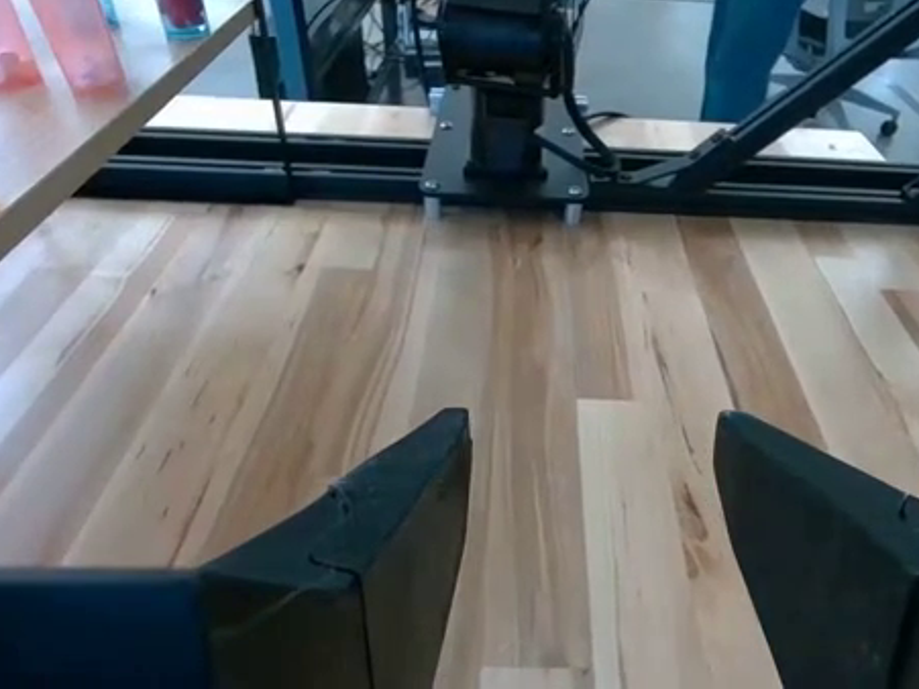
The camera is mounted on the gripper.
<question>In this wrist-cam shot, is the pink bottle near 1,60 right of the fingers?
(A) Yes
(B) No</question>
<answer>(B)</answer>
<question>Along the gripper's pointing direction, would the pink bottle near 1,60 lie beyond a 14 cm advance?
(A) Yes
(B) No</question>
<answer>(A)</answer>
<question>In the gripper frame, how far must I translate up or down so I'm aligned with the pink bottle near 1,60?
(A) 6.7 cm up
(B) 6.7 cm down</question>
<answer>(A)</answer>
